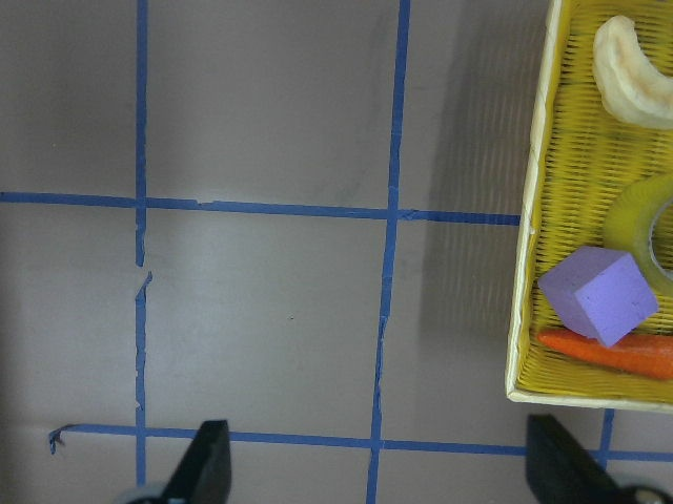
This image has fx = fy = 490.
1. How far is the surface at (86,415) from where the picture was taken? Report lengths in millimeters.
504 mm
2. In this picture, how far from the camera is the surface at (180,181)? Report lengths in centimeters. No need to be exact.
47 cm
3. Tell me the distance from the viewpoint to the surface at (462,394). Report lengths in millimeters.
494 mm
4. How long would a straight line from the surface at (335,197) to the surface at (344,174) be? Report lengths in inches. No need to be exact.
1 in
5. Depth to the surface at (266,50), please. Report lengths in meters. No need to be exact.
0.45 m
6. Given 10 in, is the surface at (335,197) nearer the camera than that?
no
